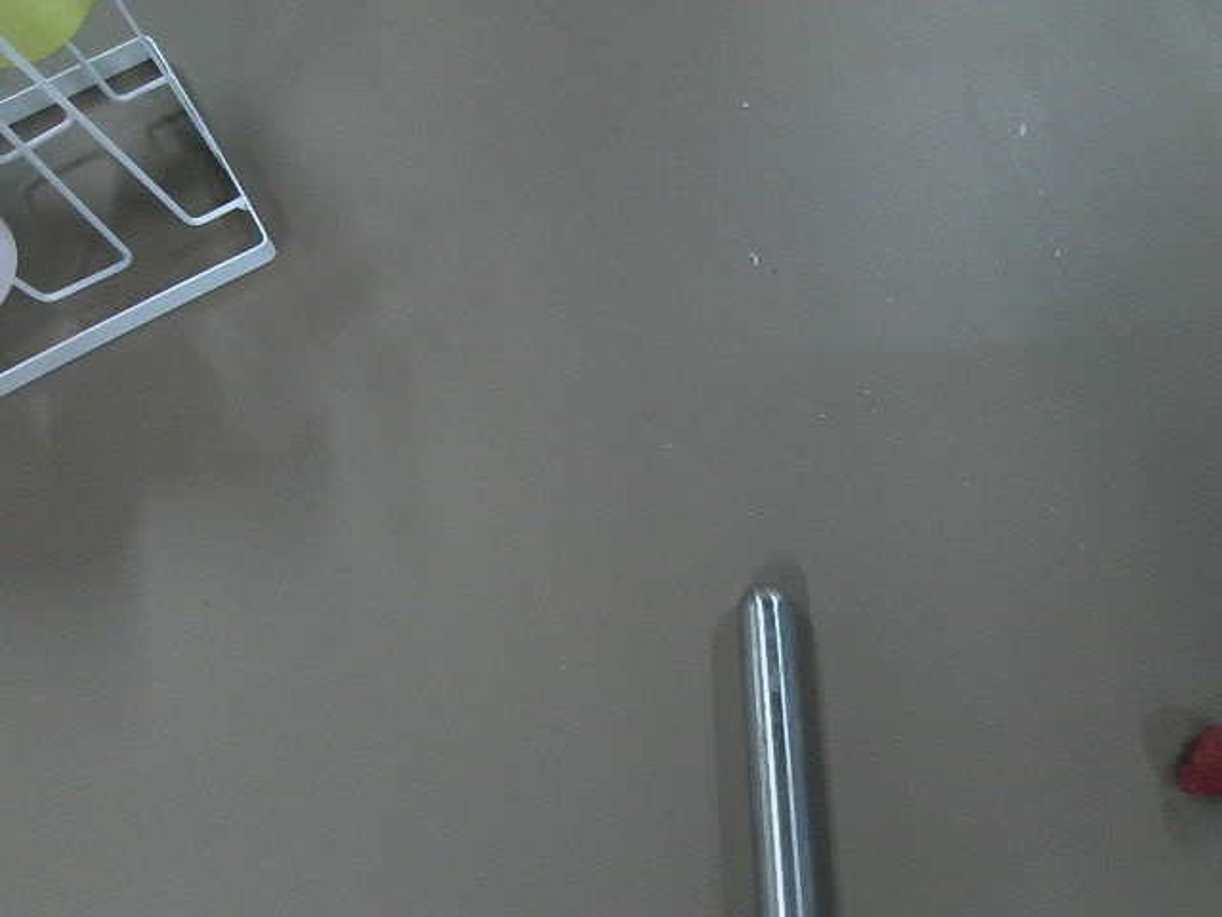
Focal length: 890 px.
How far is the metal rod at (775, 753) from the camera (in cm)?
35.9
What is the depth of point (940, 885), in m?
0.370
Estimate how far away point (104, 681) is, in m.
0.365
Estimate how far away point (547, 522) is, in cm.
39.3
